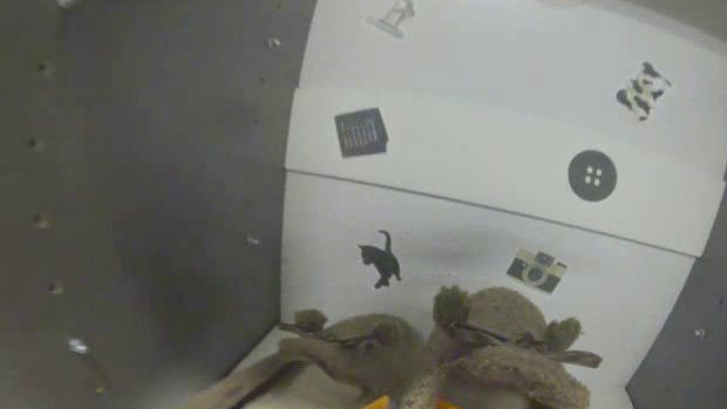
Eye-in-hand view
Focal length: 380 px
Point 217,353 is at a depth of 0.240 m.
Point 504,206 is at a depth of 0.258 m.
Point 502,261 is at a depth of 0.265 m.
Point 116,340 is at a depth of 0.146 m.
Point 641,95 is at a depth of 0.217 m.
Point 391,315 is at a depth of 0.294 m.
